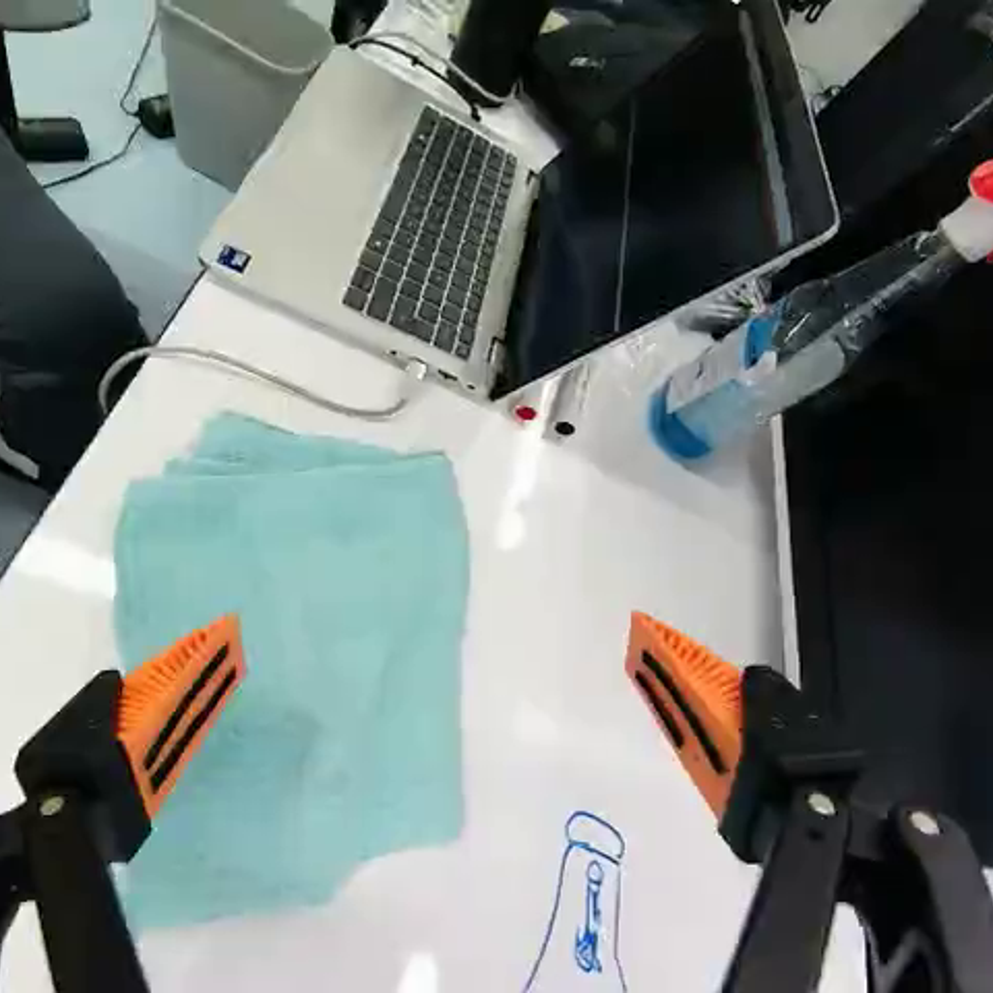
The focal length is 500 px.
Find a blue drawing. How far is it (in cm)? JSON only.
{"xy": [588, 950], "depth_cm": 27.8}
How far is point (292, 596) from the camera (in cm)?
26.1
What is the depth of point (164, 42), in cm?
105.1
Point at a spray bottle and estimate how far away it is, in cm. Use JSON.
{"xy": [729, 396], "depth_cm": 38.9}
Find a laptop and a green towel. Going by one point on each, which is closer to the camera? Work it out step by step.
Laptop: at (429, 230), depth ≈ 41.4 cm
Green towel: at (307, 623), depth ≈ 25.7 cm
Depths: 25.7 < 41.4
Answer: green towel
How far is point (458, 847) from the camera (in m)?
0.272
